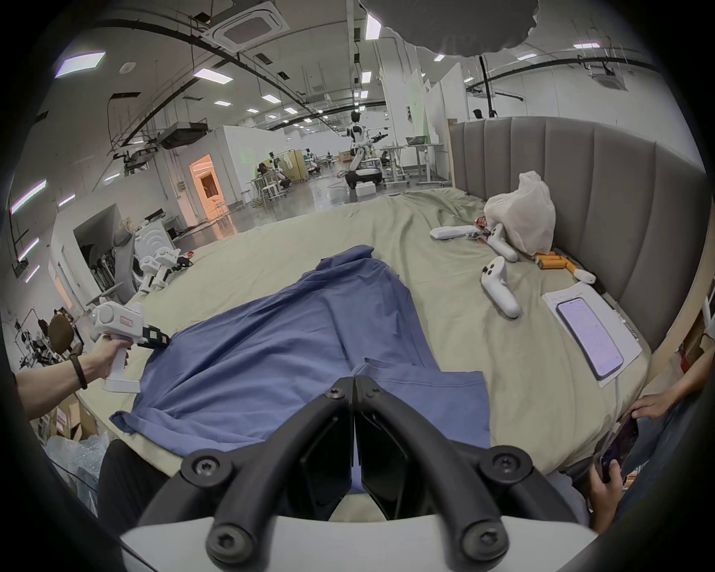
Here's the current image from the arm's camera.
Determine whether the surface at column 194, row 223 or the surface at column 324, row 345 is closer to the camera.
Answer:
The surface at column 324, row 345 is closer.
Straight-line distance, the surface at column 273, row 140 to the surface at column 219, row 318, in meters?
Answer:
Close to 8.384 m.
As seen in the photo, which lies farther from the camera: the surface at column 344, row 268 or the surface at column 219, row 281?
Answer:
The farther one is the surface at column 219, row 281.
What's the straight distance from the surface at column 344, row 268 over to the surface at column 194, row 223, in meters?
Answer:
Just about 8.261 m.
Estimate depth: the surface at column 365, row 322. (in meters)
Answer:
I'd estimate 0.351 m.
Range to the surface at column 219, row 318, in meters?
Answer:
It's roughly 0.435 m from the lens.
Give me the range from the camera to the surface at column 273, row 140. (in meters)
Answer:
Somewhere near 6.191 m.
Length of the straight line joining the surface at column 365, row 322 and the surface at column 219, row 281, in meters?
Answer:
About 0.557 m.
